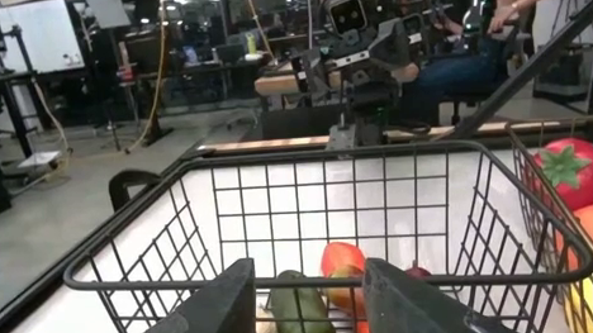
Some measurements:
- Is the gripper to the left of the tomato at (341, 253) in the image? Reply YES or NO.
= YES
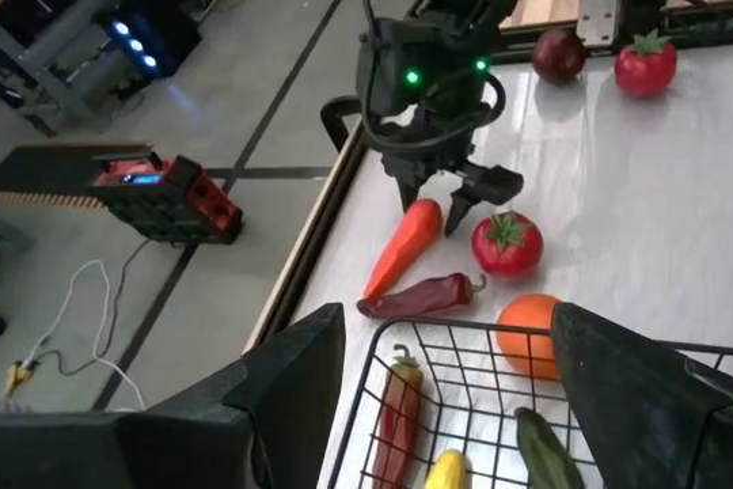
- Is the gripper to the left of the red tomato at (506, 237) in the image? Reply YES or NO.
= YES
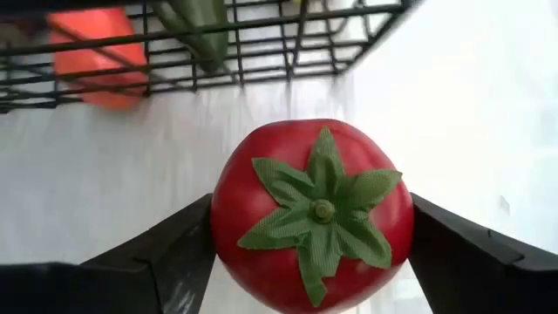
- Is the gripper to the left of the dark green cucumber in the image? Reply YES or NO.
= NO
